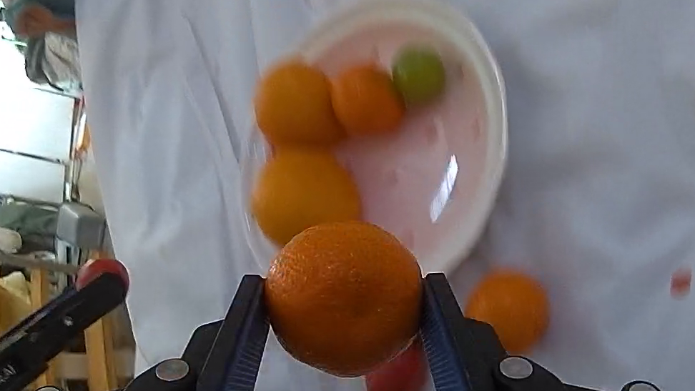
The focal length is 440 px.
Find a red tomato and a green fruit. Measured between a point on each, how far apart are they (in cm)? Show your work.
Red tomato: at (398, 378), depth ≈ 20.9 cm
Green fruit: at (418, 68), depth ≈ 23.7 cm
Gap across the image ≈ 16.4 cm
Depth gap = 23.7 − 20.9 = 2.8 cm
Distance = √(gap across the image² + depth gap²) = √(16.4² + 2.8²) = 16.6 cm
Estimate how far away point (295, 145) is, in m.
0.273
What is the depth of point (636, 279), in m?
0.158
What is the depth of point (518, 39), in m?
0.216
